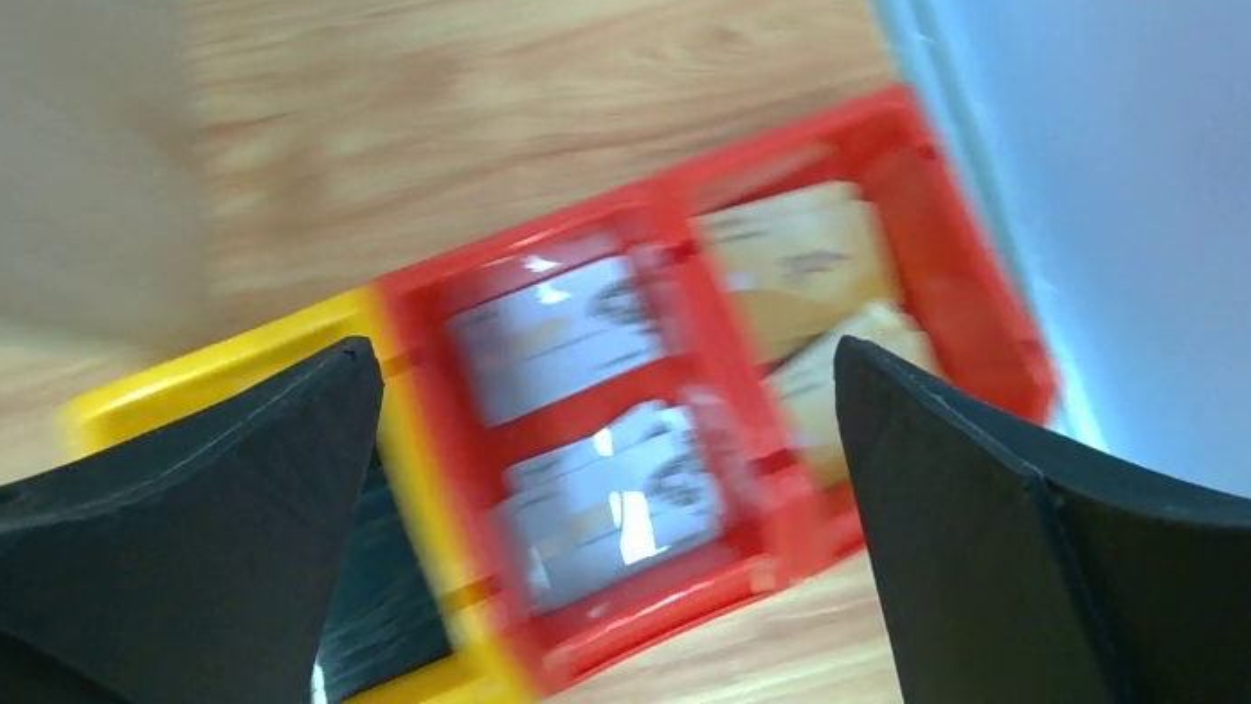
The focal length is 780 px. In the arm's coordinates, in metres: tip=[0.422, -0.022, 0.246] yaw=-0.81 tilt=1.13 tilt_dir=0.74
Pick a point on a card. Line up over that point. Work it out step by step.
Card: pixel (558, 335)
Spot straight below the gripper: (576, 425)
Error right in the image ≈ -0.009 m
Error up in the image ≈ 0.042 m
Image right, in the arm's axes = (cos(yaw), sin(yaw)) = (cos(-0.81), sin(-0.81)) = (0.689, -0.724)
Image up, in the arm's axes = (-sin(yaw), cos(yaw)) = (0.724, 0.689)
Move = error right × image right + error up × image up = -0.009 × (0.689, -0.724) + 0.042 × (0.724, 0.689) = (0.024, 0.035) m
Target = tip + move = (0.422, -0.022) + (0.024, 0.035) = (0.446, 0.013) m
Distance to move = √(0.024² + 0.035²) = 0.042 m
Lined up already (within 0.02 m)? 0.042 ≥ 0.02, so no
